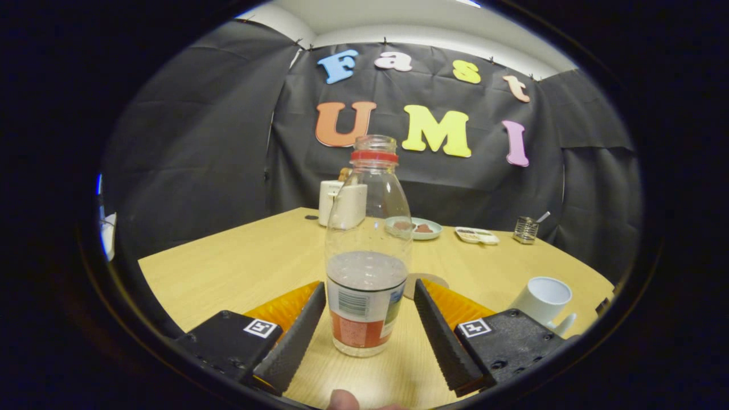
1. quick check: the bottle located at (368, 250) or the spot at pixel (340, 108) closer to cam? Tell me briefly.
The bottle located at (368, 250) is nearer the lens.
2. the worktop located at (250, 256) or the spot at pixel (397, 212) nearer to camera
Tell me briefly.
The spot at pixel (397, 212) is closer.
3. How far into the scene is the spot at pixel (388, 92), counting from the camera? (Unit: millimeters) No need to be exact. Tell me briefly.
The spot at pixel (388, 92) sits about 737 mm away.
